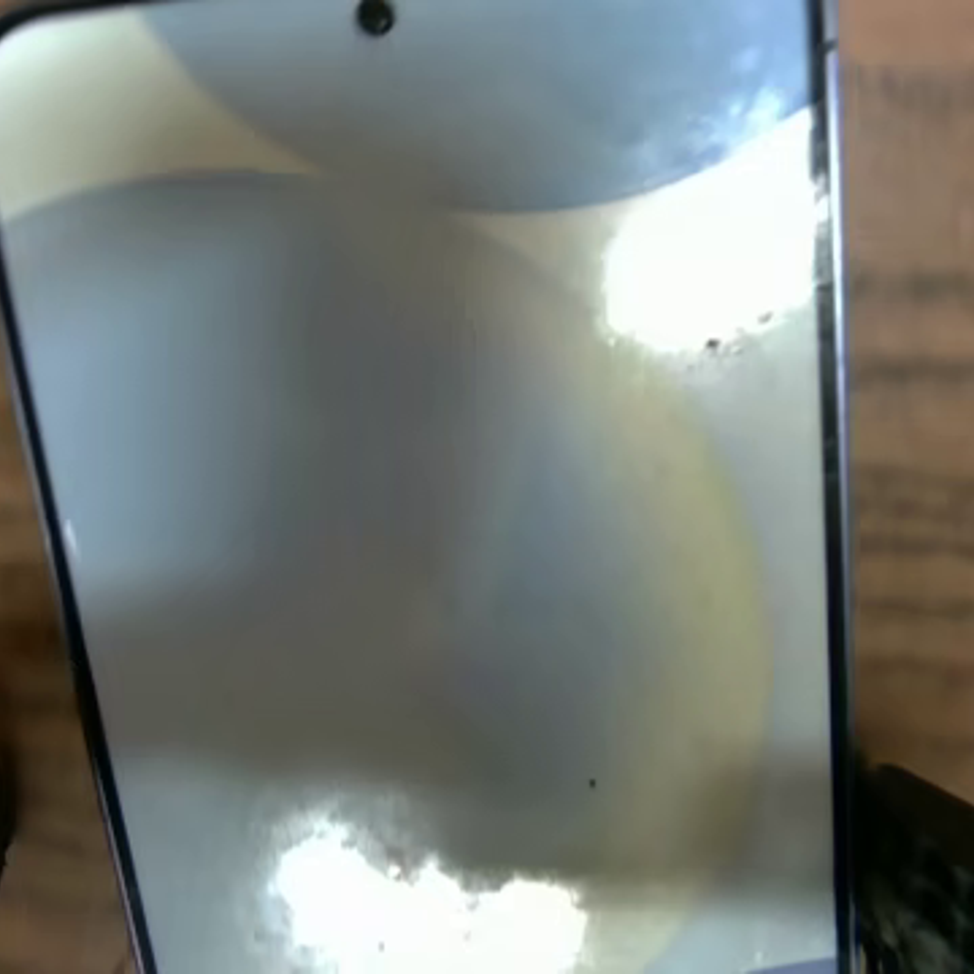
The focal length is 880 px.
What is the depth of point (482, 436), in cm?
8.8
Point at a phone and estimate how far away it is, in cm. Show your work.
Pixel: (412, 239)
Edges: (36, 492), (842, 480)
Size in pixels = √((842 - 36)² + (492 - 480)²) = 806 px
Physical size ≈ 8.3 cm
Depth = focal length × physical size / size in pixels = 880 × 8.3 / 806 = 9.1 cm
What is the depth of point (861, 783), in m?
0.095
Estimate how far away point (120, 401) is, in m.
0.089
